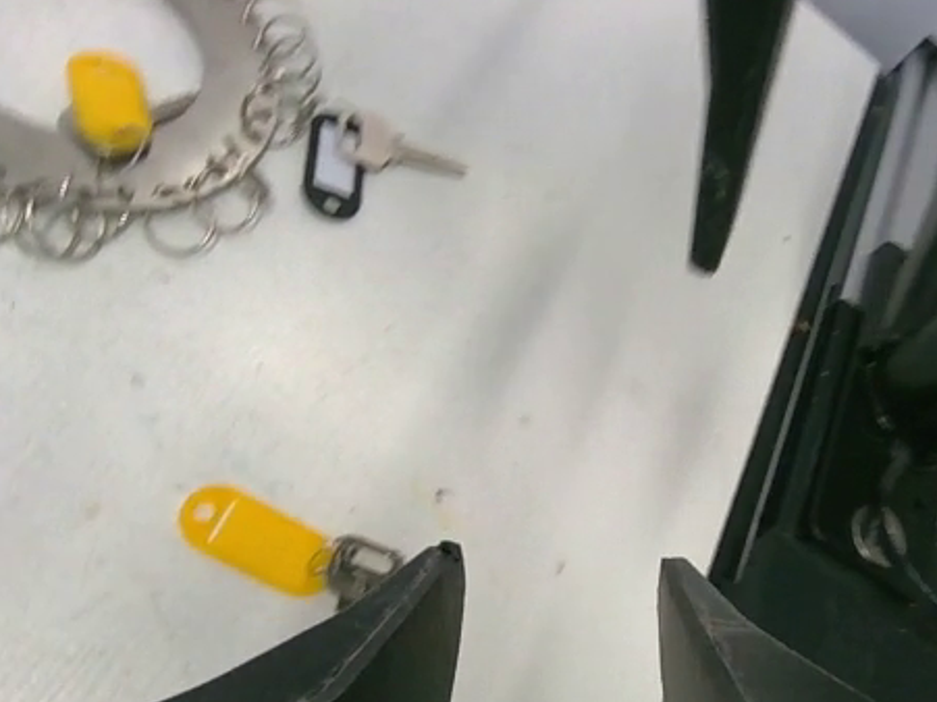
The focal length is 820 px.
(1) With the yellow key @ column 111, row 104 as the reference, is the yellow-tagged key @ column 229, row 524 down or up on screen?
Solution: Down
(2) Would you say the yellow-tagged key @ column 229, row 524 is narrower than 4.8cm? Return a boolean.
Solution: True
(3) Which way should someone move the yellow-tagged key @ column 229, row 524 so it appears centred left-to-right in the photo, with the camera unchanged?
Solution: Right
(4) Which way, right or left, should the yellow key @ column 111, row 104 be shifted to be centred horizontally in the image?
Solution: Right
